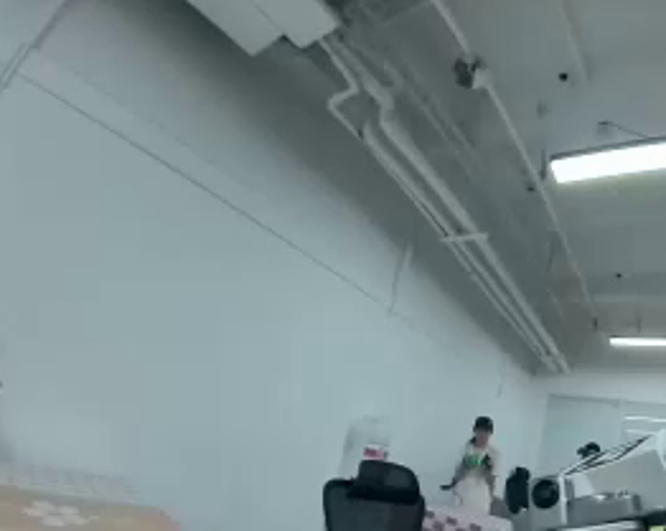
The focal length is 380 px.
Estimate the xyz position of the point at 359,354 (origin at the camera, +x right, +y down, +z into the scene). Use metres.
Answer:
(0.174, 0.594, 2.521)

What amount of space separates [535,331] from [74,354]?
3.96 metres

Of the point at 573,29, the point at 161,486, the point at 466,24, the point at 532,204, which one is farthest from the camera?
the point at 532,204

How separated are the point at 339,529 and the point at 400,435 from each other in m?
1.54

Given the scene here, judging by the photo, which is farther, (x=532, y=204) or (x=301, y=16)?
(x=532, y=204)

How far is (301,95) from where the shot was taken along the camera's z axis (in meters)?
2.49

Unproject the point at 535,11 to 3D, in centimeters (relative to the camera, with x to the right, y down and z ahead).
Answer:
(114.3, -159.2, 199.2)

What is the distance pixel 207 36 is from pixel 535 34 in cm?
192.7

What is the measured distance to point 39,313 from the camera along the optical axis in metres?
1.34

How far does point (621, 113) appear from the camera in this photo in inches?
88.42

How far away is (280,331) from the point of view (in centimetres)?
211.8

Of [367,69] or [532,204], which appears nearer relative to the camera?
[367,69]

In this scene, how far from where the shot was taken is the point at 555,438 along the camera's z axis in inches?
160.58

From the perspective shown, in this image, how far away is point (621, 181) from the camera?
2.80 m

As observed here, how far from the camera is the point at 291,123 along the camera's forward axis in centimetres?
240.4

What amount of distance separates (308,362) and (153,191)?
4.045 ft

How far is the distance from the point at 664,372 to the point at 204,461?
514.5cm

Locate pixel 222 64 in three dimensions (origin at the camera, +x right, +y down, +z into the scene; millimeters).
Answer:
(-629, -1140, 2112)

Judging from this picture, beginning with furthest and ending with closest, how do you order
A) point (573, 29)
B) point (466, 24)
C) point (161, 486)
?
point (466, 24) → point (573, 29) → point (161, 486)

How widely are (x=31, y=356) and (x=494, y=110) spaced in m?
3.15

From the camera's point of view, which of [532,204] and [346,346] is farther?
[532,204]

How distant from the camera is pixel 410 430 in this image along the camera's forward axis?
2768 millimetres

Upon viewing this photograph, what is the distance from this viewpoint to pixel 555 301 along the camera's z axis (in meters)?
3.98
